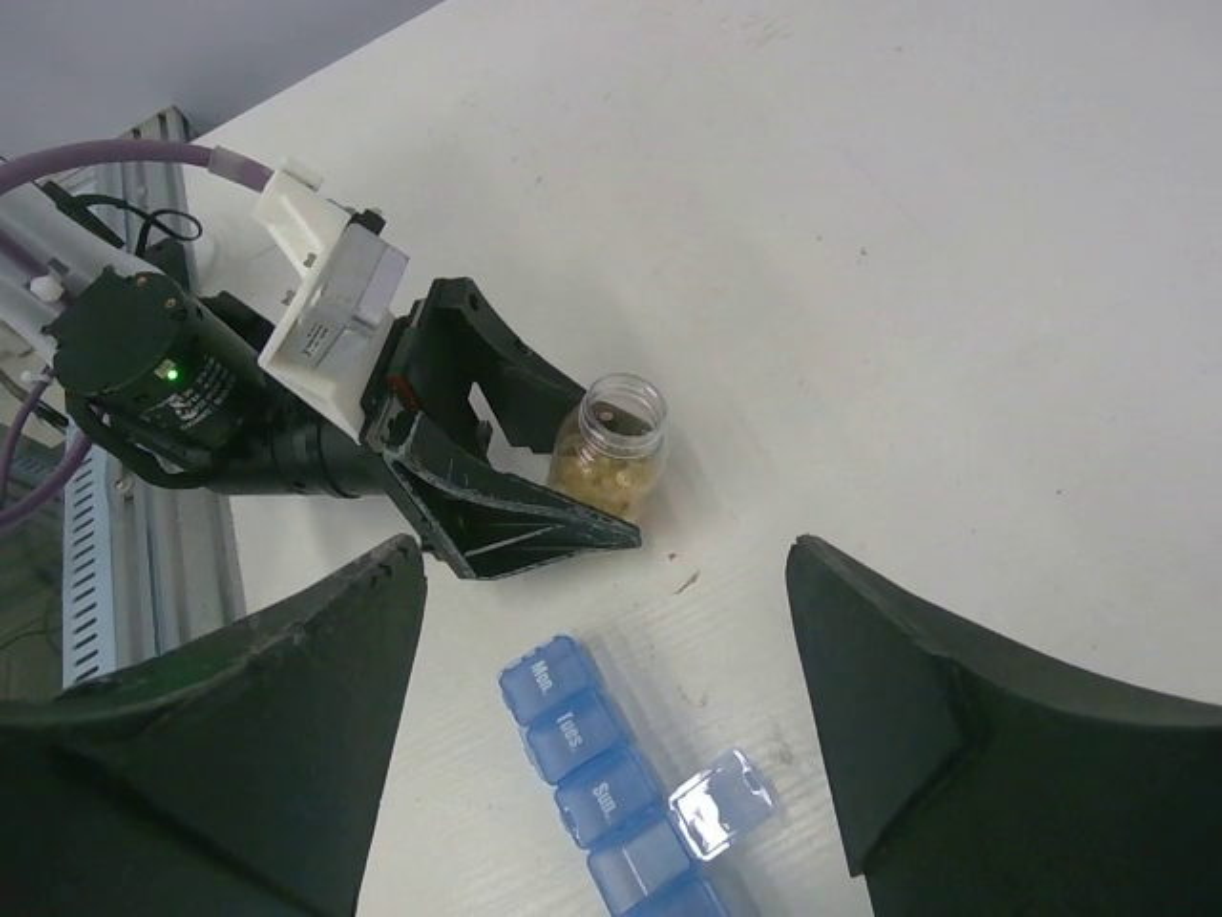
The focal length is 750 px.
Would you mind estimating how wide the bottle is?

Looks like 48 mm.

